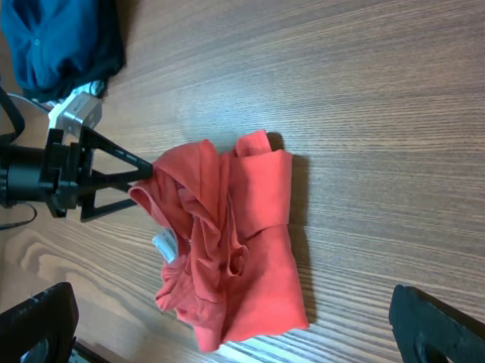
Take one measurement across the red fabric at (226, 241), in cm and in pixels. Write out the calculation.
Real size ~ 22.1 cm
Edges: (202, 141), (250, 337)
Size in the image = sqrt((250 - 202)**2 + (337 - 141)**2) = 202 px
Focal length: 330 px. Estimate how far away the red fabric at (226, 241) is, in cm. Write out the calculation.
Distance = focal length * real size / size in the image = 330 * 22.1 / 202 = 36.1 cm
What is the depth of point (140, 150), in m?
0.54
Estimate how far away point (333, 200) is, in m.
0.34
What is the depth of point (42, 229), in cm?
73.4
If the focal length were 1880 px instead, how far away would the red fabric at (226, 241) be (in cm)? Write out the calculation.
Distance = focal length * real size / size in the image = 1880 * 22.1 / 202 = 205.7 cm
